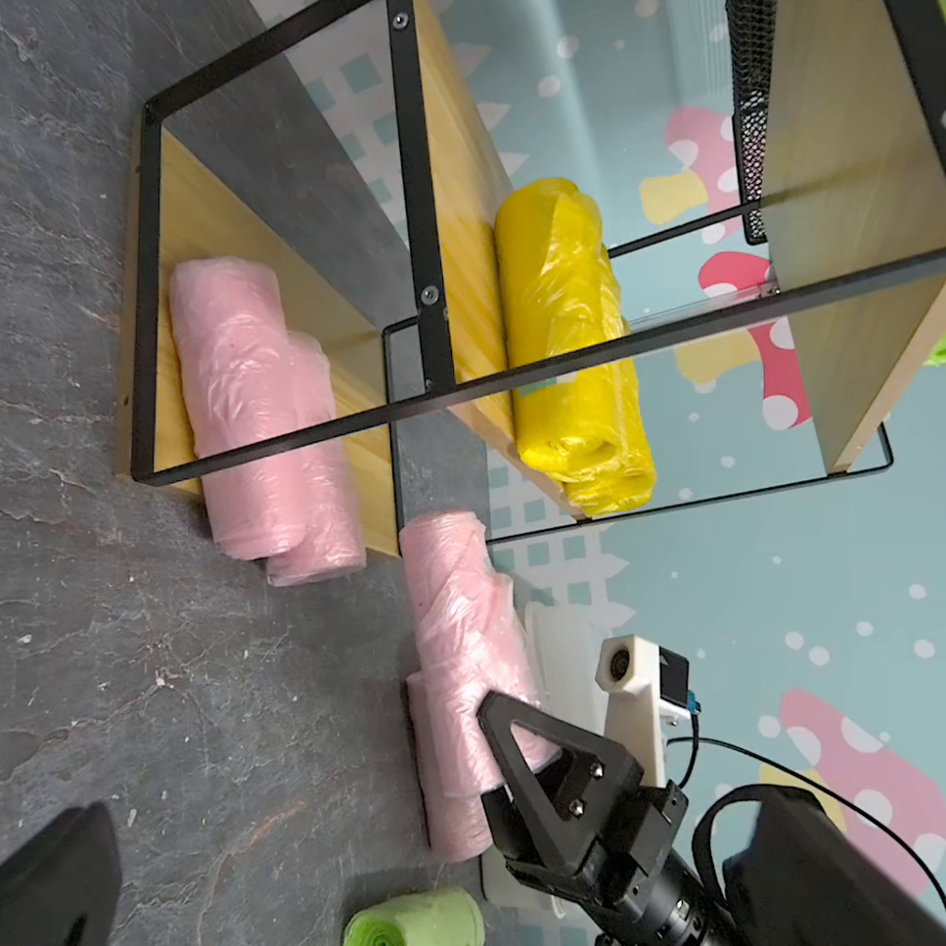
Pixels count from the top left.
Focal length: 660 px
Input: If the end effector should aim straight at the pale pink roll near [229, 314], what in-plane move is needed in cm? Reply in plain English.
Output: 9.7cm to the left and 0.8cm up, then it's aligned.
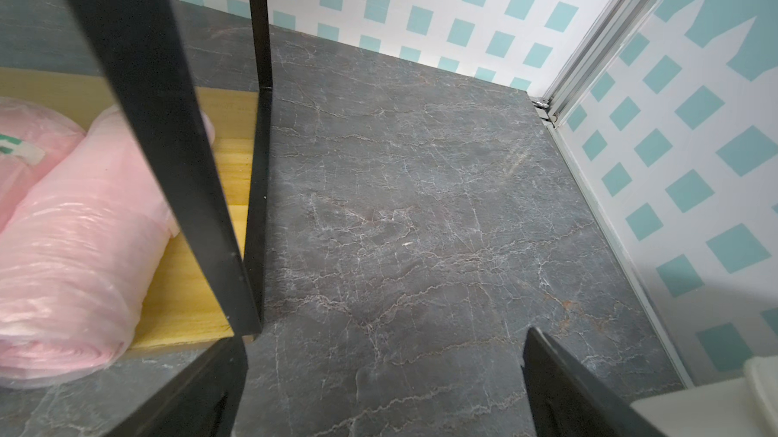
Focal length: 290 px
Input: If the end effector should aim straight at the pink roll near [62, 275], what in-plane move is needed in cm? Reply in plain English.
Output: 11.8cm to the left and 1.5cm up, then it's aligned.
